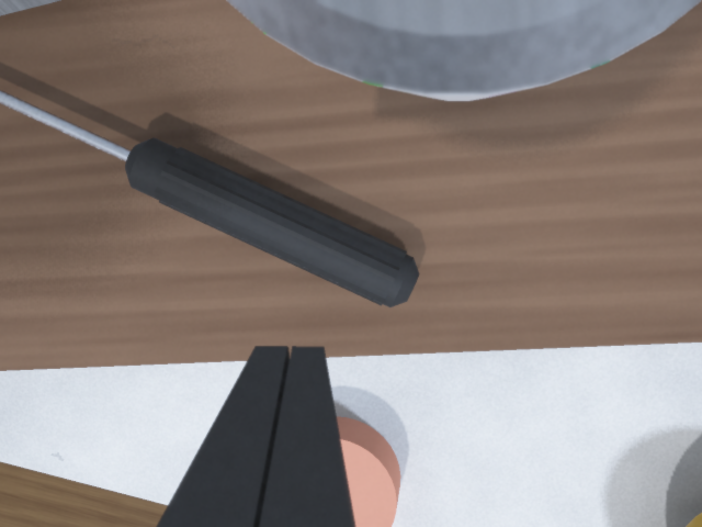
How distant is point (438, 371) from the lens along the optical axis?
20.4 centimetres

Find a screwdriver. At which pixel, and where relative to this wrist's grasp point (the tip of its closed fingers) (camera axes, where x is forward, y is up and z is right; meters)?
(233,203), offset (0.058, 0.032, -0.018)

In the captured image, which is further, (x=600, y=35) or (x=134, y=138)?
(x=134, y=138)

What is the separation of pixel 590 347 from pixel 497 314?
0.082 ft

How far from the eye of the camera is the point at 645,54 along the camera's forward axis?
0.180 meters

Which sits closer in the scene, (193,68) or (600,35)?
(600,35)

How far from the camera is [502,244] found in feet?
0.632

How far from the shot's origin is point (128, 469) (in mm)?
221

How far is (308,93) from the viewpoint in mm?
192

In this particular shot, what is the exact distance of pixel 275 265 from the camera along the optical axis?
7.93 inches

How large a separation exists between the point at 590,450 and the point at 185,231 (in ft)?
0.386

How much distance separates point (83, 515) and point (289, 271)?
3.411 feet

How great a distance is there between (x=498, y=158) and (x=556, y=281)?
1.31 inches

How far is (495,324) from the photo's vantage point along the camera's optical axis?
197mm

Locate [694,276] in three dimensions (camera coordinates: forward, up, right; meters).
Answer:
(0.188, -0.003, 0.082)

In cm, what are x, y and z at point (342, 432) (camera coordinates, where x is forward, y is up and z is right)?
(20.0, -4.2, -0.2)

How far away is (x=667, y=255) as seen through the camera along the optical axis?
0.188m
